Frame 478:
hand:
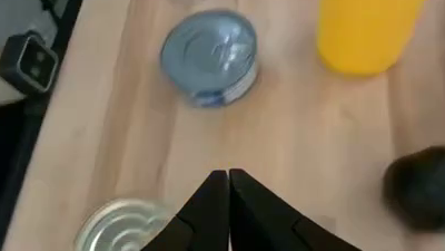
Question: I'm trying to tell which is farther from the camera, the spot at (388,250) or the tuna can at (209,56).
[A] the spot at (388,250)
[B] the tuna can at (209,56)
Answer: B

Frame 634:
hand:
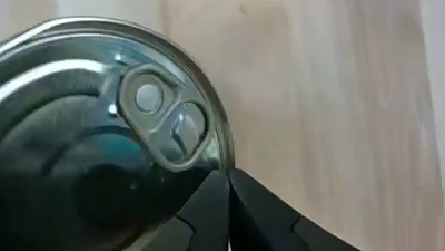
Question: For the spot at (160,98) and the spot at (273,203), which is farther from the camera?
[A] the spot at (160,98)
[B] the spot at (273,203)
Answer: A

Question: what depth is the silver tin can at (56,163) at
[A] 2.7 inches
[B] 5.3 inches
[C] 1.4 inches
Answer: B

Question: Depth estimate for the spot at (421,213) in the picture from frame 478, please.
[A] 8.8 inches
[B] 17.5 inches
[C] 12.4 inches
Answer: A

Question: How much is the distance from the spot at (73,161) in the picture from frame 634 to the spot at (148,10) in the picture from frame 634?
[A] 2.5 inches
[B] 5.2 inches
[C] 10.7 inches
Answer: A

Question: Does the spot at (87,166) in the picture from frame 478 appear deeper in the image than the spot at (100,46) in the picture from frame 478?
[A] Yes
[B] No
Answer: B

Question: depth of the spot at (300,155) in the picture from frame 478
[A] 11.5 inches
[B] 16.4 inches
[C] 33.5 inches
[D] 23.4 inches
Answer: A

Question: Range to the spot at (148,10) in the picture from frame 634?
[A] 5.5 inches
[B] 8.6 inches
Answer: A

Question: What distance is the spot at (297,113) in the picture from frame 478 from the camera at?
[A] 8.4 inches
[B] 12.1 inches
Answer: B

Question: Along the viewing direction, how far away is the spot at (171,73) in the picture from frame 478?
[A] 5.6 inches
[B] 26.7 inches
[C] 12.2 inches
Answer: C

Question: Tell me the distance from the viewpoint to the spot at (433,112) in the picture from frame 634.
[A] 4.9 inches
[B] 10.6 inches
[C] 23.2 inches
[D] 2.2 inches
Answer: A

